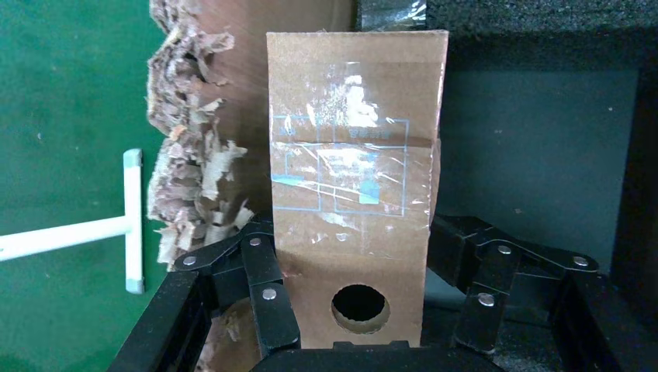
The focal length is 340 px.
Question: In the actual world, point (439, 46) is how far from point (601, 187)?
Answer: Approximately 30.3 centimetres.

Question: What's the depth of point (439, 46) in this frame?
Answer: About 10.7 centimetres from the camera.

Question: Less than 60 centimetres from the camera: is that where point (571, 191) is?
Answer: Yes

Question: what is distance of point (601, 187) to the camera
Answer: Depth: 31.2 centimetres.

